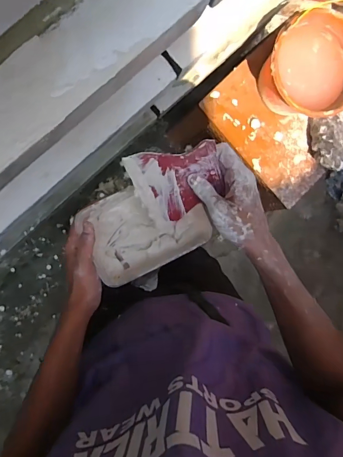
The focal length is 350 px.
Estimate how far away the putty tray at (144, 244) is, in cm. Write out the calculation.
Endpoints: (94, 262), (203, 207)
Actual size ~ 17.3 cm
Apparent size = sqrt((203 - 94)**2 + (262 - 207)**2) = 122 px
Depth = focal length * actual size / apparent size = 350 * 17.3 / 122 = 49.6 cm
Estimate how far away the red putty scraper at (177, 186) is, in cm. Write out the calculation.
Endpoints: (122, 165), (216, 145)
Actual size ~ 12.1 cm
Apparent size = sqrt((216 - 122)**2 + (165 - 145)**2) = 96 px
Depth = focal length * actual size / apparent size = 350 * 12.1 / 96 = 44.1 cm
